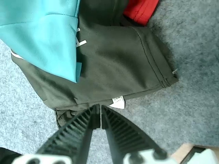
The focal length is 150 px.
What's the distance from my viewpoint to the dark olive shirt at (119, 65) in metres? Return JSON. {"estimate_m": 0.180}
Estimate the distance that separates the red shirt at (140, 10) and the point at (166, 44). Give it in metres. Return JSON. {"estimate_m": 0.056}
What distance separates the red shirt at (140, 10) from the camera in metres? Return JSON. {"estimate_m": 0.204}
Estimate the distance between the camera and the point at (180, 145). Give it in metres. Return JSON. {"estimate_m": 0.198}
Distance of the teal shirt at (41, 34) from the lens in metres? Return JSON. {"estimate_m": 0.177}
